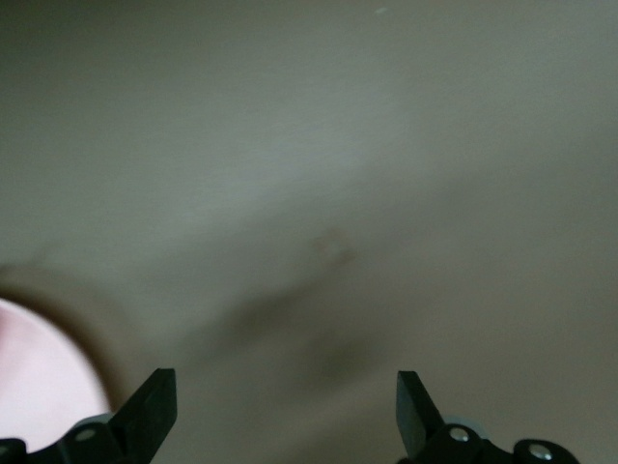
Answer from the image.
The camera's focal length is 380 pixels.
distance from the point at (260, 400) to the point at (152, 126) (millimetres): 214
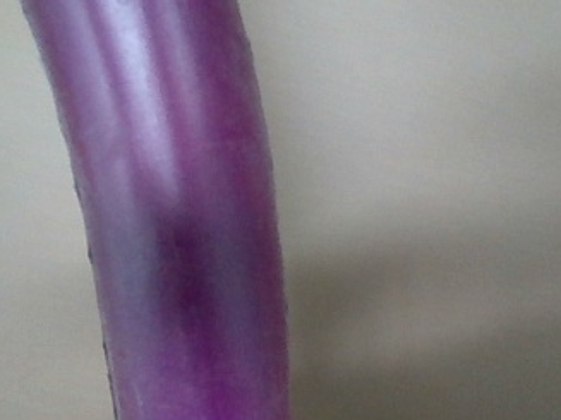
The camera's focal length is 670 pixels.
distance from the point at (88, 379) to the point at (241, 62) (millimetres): 184
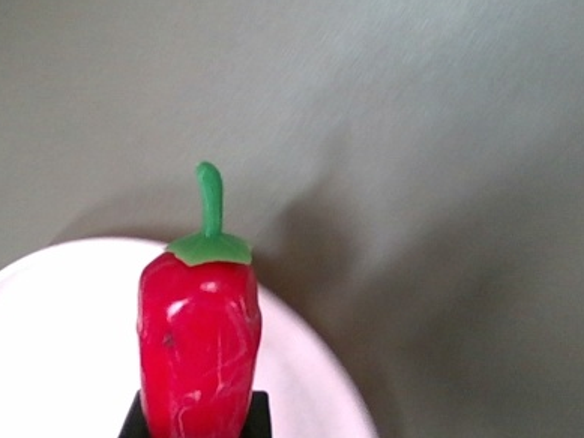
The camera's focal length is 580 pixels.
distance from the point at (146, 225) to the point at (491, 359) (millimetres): 141
